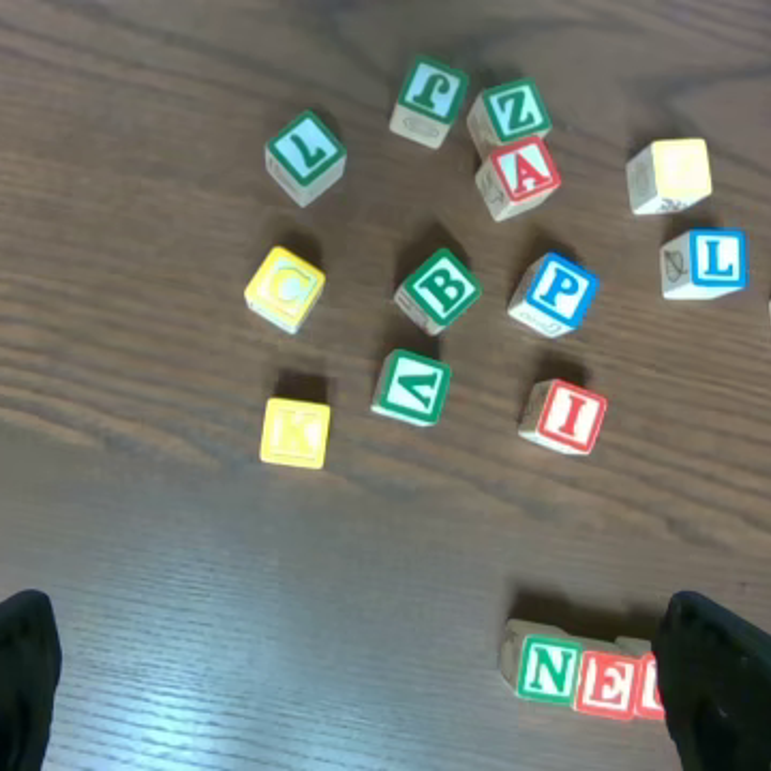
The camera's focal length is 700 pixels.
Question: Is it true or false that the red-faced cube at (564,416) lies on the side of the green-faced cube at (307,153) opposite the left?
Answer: true

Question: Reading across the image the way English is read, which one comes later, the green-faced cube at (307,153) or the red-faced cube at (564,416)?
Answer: the red-faced cube

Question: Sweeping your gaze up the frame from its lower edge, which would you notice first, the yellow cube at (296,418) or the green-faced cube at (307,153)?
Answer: the yellow cube

